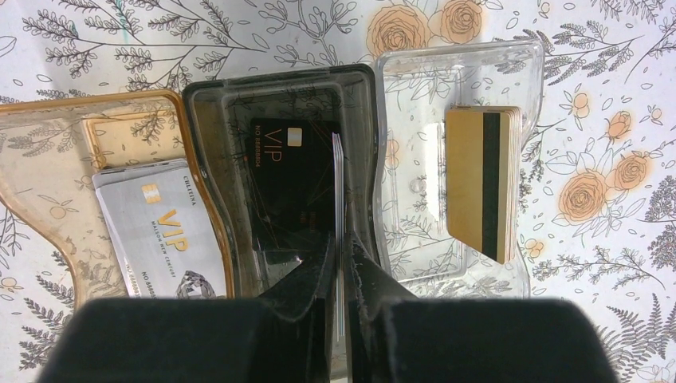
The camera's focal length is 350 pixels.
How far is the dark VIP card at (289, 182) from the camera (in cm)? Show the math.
Real span ≈ 8.0 cm
Opposite edges: (287, 249), (292, 120)
Span in the image = √((292 − 287)² + (249 − 120)²) = 129 px
Distance = focal length × real span ÷ span in the image = 350 × 8.0 ÷ 129 = 21.7 cm
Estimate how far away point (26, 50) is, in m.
0.181
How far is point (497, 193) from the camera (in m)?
0.193
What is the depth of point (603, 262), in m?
0.276
